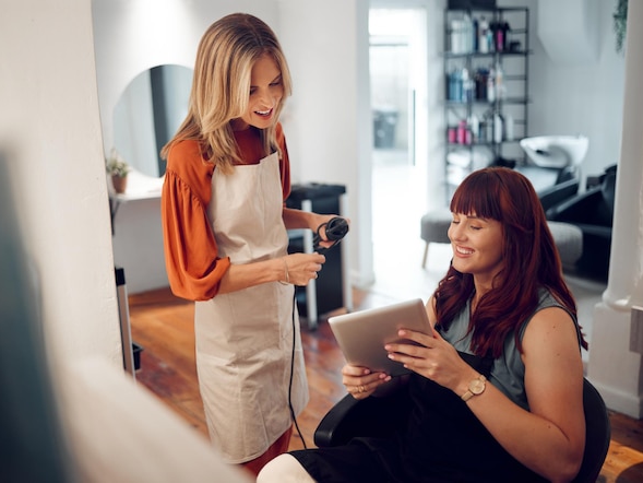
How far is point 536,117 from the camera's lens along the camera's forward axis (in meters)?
6.75

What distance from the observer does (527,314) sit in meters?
1.28

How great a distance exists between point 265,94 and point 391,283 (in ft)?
10.8

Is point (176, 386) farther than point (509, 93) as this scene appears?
No

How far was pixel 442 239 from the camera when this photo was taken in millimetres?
4532

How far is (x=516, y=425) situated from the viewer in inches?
46.7

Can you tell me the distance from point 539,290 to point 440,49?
5.40 metres

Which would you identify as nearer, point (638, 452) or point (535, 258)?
point (535, 258)

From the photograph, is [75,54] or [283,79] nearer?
[75,54]

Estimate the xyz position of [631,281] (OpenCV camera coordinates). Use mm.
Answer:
(1184, 152, 2530)

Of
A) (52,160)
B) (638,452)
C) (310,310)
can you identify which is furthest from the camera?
(310,310)

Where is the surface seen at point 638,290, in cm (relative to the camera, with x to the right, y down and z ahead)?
(120, 18, 251)

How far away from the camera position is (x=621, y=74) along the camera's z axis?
600cm

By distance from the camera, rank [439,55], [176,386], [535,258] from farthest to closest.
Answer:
[439,55] → [176,386] → [535,258]

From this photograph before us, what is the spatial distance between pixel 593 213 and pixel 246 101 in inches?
155

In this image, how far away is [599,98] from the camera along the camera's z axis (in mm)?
6171

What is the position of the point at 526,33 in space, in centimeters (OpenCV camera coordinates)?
(203, -206, 655)

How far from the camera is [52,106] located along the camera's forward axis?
825mm

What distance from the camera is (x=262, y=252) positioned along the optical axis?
1.51m

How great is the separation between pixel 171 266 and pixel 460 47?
540cm

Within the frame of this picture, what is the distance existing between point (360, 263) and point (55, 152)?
12.0ft

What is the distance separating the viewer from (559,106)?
21.4ft

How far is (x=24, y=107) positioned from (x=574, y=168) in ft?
17.6
